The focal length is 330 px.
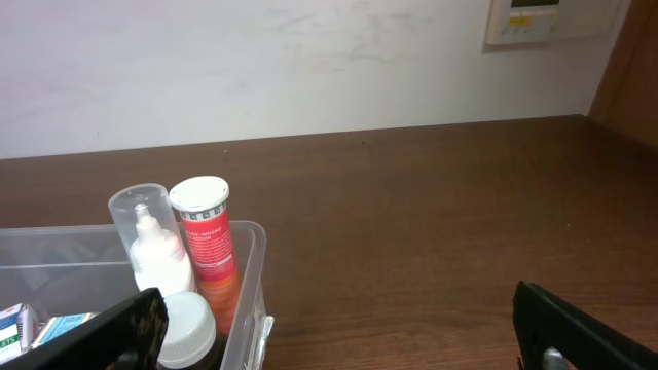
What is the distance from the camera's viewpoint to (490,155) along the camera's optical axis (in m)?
0.518

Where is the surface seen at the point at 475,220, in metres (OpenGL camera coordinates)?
(0.174, -0.043, -0.387)

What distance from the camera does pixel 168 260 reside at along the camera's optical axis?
192 millimetres

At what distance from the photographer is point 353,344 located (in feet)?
0.861

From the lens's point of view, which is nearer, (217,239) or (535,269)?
(217,239)

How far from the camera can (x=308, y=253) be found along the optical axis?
353mm

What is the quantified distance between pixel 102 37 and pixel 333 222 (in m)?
0.461

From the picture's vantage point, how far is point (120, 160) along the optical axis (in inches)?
22.32

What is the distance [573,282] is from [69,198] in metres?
0.620

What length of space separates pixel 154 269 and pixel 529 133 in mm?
617

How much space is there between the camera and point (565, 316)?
2.71 inches

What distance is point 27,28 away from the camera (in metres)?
0.494

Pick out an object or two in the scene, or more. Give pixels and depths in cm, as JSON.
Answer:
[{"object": "spray bottle", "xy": [155, 252], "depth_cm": 18.8}, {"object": "wall panel", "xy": [529, 22], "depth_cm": 53.3}, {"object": "white cap", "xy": [186, 328], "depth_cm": 15.1}, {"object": "orange tube", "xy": [208, 247], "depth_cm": 20.5}]

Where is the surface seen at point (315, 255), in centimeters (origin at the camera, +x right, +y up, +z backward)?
(-1.1, -7.5, -35.1)

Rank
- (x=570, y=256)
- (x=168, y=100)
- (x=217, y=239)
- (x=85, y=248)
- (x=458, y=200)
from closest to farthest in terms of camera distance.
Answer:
(x=217, y=239), (x=85, y=248), (x=570, y=256), (x=458, y=200), (x=168, y=100)

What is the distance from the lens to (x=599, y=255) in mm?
330

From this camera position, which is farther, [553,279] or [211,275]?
[553,279]

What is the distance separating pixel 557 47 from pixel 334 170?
1.462ft
